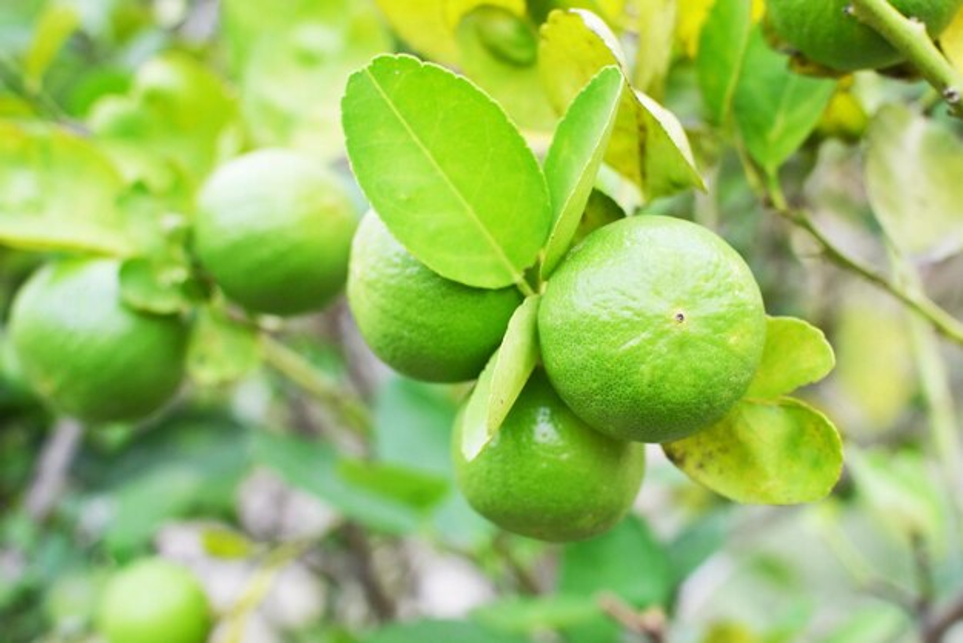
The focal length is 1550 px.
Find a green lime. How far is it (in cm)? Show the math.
Location: (651, 328)
Edges: (569, 405), (734, 251)
Span in the image = sqrt((734 - 569)^2 + (405 - 251)^2) = 226 px
True span: about 4.8 cm
Distance = focal length * true span / span in the image = 1550 * 4.8 / 226 = 32.9 cm
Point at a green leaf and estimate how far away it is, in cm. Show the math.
Location: (446, 169)
Edges: (366, 68), (523, 277)
Span in the image = sqrt((523 - 366)^2 + (277 - 68)^2) = 261 px
True span: about 5.8 cm
Distance = focal length * true span / span in the image = 1550 * 5.8 / 261 = 34.4 cm
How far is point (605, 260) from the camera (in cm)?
33.1
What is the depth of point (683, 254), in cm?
32.8
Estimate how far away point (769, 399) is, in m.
0.358
